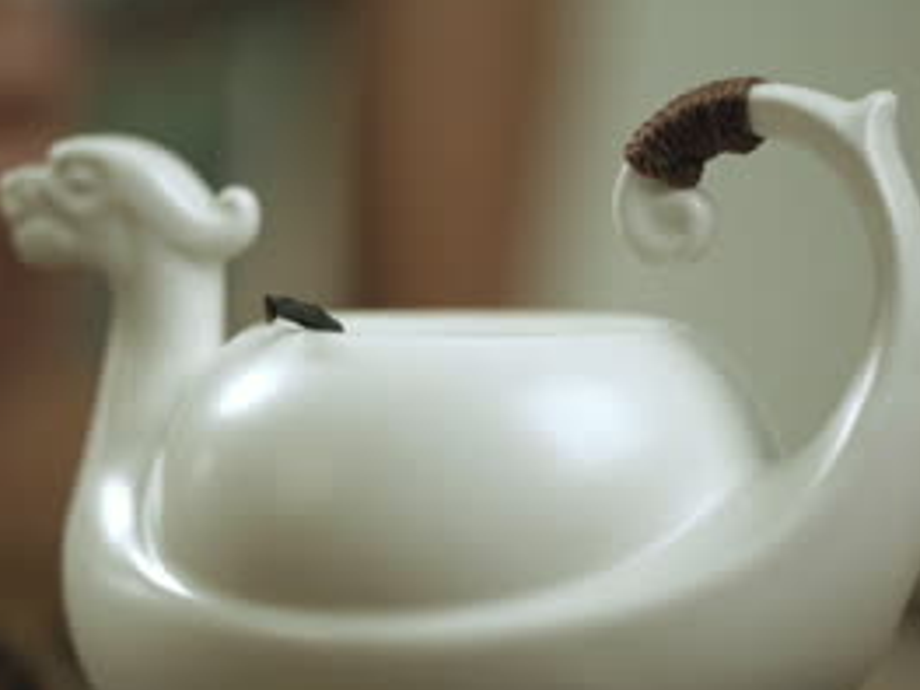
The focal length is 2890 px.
How long is the swan head detail, measured along its longest visible side?
Answer:
close to 4.8 cm
Estimate depth: the swan neck.
Answer:
About 54.3 cm.
Planning a pinch grasp on the teapot spout: how wide is it?
Answer:
Close to 3.7 cm.
Length of the teapot spout (longest side)?
Answer:
About 7.2 cm, I think.
How far are the white ceramic teapot located at (484, 495) and the swan head detail located at (120, 208) from each other?
Answer:
The distance is about 10.6 cm.
